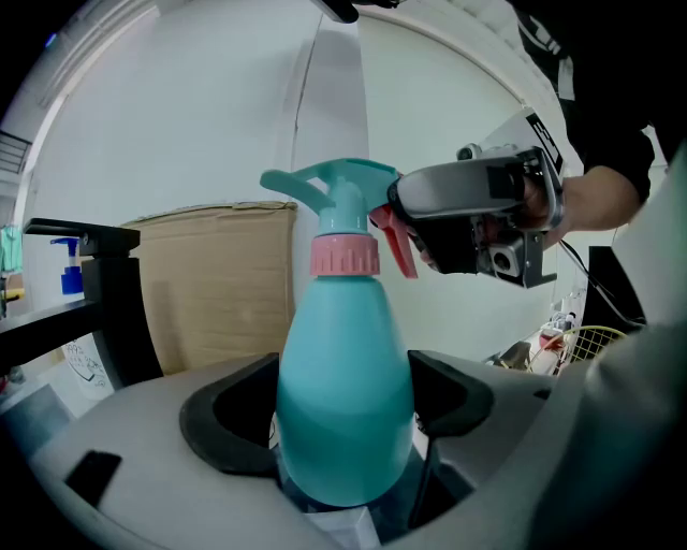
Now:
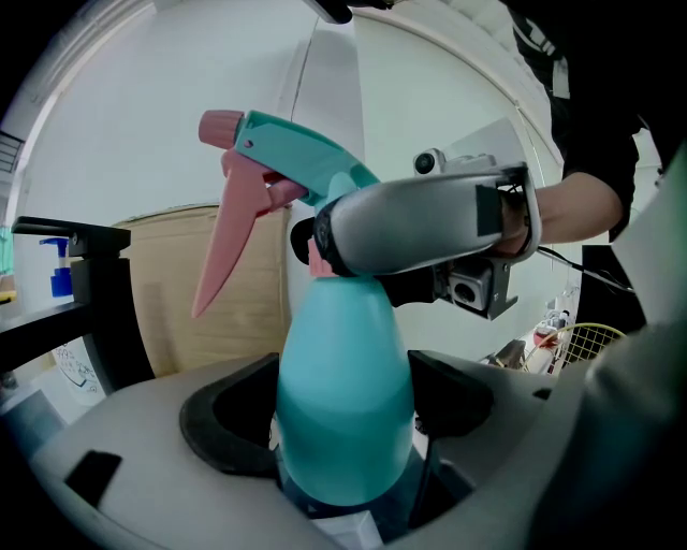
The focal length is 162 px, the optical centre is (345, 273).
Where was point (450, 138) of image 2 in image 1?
[454, 137]
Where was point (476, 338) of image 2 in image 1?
[479, 339]
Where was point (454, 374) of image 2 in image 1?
on the gripper
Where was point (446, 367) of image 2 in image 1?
on the gripper
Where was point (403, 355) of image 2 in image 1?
on the gripper
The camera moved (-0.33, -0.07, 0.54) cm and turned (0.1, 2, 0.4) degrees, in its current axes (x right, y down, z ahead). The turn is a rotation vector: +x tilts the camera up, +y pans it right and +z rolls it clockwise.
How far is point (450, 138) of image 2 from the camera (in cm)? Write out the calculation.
Same point in image 1: (454, 137)
Lens distortion: too large to triangulate
Depth by eye ≈ 42.2 cm
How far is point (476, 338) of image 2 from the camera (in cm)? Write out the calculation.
Same point in image 1: (479, 339)
Lens distortion: too large to triangulate
Depth by eye ≈ 36.8 cm
